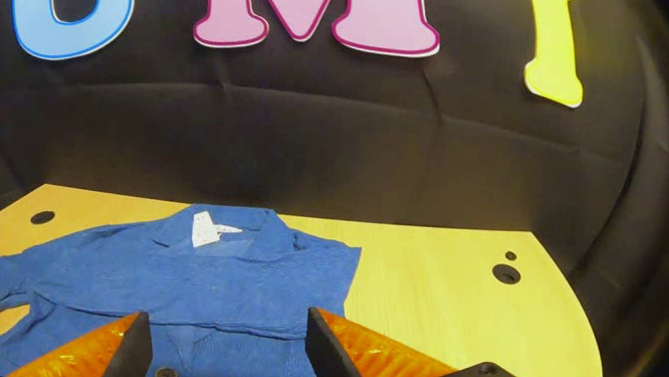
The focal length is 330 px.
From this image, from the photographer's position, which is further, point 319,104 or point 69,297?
point 319,104

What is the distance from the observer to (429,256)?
506mm

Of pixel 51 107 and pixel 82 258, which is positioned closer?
pixel 82 258

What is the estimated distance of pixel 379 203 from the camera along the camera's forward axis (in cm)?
56.9

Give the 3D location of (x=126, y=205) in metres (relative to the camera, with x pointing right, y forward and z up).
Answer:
(-0.399, 0.527, -0.039)

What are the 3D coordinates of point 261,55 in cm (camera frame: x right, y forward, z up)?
(-9.3, 42.6, 22.0)

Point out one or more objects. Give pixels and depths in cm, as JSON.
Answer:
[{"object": "blue garment", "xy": [201, 323], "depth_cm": 29.8}, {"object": "wooden table", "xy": [442, 303], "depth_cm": 40.4}]

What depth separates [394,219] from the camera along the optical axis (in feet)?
1.933

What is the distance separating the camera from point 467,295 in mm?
421

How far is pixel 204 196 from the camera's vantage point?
568 millimetres

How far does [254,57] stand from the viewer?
16.80 inches

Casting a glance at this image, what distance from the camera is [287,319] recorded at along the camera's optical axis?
12.91 inches

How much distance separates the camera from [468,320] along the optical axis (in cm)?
37.4

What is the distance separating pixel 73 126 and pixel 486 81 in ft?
2.470

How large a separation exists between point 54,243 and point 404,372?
536 millimetres

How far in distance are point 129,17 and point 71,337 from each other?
532 millimetres

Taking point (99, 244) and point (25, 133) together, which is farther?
point (25, 133)

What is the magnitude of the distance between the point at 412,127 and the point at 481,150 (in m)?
0.137
